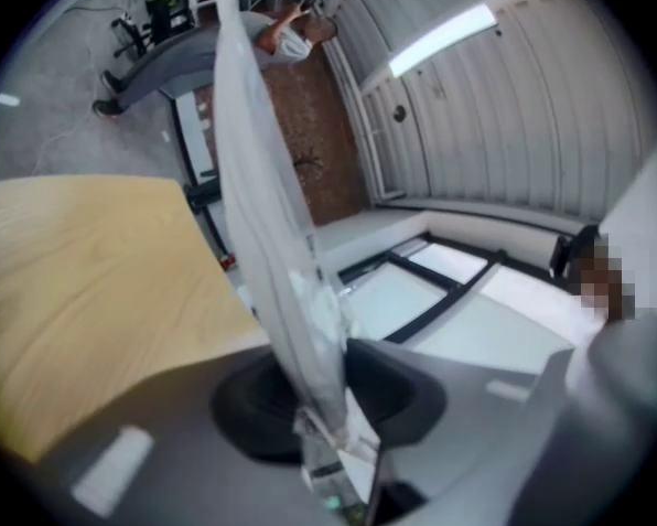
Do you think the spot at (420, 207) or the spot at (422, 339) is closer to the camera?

The spot at (422, 339)

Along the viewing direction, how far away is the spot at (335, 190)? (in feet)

8.5 ft

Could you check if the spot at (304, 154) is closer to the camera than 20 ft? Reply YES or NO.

YES

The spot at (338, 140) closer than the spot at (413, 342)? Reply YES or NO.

NO

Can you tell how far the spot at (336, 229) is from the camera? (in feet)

7.3 ft

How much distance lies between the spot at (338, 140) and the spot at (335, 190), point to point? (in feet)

2.7 ft

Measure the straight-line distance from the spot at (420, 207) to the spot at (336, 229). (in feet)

4.1 ft

